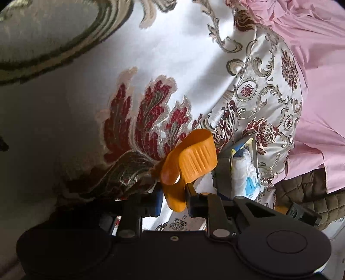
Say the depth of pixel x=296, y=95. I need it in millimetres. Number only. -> 477
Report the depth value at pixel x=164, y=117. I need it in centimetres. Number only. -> 10.8
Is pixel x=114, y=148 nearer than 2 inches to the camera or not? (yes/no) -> no
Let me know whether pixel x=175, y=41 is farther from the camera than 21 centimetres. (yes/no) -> no
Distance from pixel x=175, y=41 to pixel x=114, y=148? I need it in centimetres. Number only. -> 7.7
